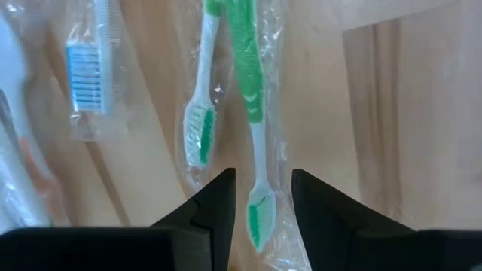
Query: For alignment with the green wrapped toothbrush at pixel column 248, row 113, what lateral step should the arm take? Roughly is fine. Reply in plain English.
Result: I need to move sideways to line up with the green wrapped toothbrush at pixel column 248, row 113, and the move is 7 millimetres to the left.
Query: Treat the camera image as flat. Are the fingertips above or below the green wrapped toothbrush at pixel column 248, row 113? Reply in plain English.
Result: In the camera image, the fingertips are below the green wrapped toothbrush at pixel column 248, row 113.
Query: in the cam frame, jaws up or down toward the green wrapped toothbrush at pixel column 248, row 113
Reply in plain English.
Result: For pointing at the green wrapped toothbrush at pixel column 248, row 113, the required shift in the wrist image is up.
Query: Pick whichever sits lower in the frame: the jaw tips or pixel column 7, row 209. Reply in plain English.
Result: Pixel column 7, row 209 is lower in the frame.
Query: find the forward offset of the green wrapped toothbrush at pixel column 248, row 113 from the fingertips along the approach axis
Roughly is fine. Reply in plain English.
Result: Along where the gripper points, the separation between its tips and the green wrapped toothbrush at pixel column 248, row 113 is 12 millimetres.
